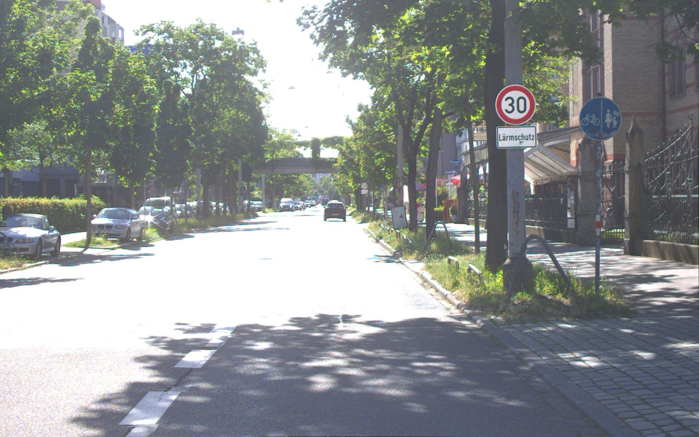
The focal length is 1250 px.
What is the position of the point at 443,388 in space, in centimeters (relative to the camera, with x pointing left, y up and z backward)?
(-79, -142, -1023)

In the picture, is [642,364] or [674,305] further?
[674,305]

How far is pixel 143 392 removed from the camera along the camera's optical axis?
33.2 ft

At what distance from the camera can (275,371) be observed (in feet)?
37.6

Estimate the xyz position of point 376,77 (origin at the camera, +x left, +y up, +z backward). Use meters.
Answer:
(-1.16, 5.29, -48.61)

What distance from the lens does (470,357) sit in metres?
12.4

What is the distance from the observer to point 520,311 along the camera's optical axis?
16.6m

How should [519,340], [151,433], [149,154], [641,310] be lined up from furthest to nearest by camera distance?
1. [149,154]
2. [641,310]
3. [519,340]
4. [151,433]

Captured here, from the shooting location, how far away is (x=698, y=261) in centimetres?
2398

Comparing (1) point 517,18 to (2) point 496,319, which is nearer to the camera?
(2) point 496,319

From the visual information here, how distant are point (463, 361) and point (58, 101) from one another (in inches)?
919

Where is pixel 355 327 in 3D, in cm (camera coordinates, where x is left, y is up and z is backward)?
(-10, -139, -1531)

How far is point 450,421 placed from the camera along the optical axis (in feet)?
28.8

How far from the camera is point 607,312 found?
1602cm

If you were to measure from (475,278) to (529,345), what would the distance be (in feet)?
27.8

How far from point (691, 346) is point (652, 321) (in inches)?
110

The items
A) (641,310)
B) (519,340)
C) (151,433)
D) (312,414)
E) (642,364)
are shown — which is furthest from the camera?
(641,310)

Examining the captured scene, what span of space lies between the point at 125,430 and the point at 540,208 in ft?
120

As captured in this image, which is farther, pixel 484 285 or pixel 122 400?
pixel 484 285

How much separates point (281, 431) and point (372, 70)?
3908 cm

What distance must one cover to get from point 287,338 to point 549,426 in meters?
6.05

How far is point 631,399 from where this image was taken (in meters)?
9.42

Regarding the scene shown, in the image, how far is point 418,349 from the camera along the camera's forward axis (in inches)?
517
